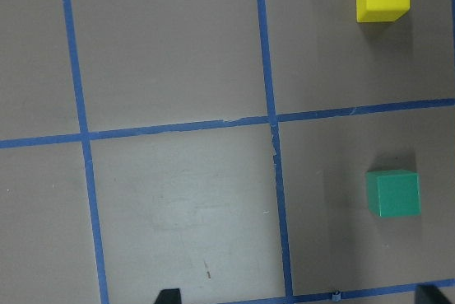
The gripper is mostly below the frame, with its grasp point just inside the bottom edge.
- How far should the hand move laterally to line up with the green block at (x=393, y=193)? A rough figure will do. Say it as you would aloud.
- thirteen centimetres to the right
